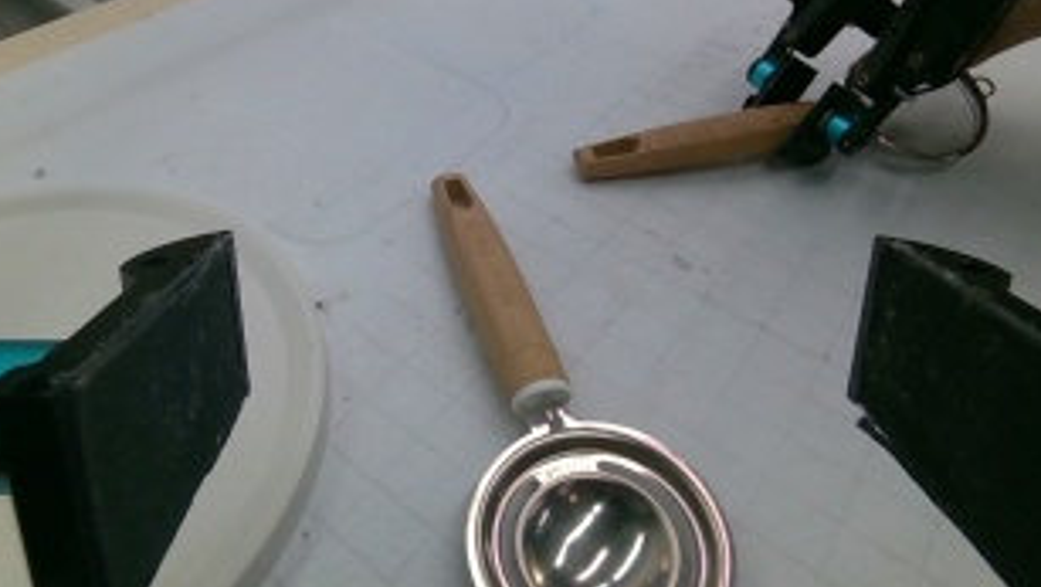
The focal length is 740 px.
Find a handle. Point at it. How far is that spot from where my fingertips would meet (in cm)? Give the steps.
Where the fingertips would meet: pixel (538, 281), depth ≈ 11.4 cm
Handle: pixel (740, 137), depth ≈ 34.1 cm
Forward = object depth − fingertip depth = 34.1 − 11.4 = 22.7 cm
Right of the fingertips ≈ 11.4 cm
Down from the fingertips ≈ -5.2 cm
Straight-line distance = √(forward² + right² + down²) = √(22.7² + 11.4² + (-5.2)²) = 25.9 cm
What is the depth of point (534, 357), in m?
0.240
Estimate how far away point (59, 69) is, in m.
0.391
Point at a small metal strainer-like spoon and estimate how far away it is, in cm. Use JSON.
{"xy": [598, 537], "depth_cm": 20.9}
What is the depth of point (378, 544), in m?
0.214
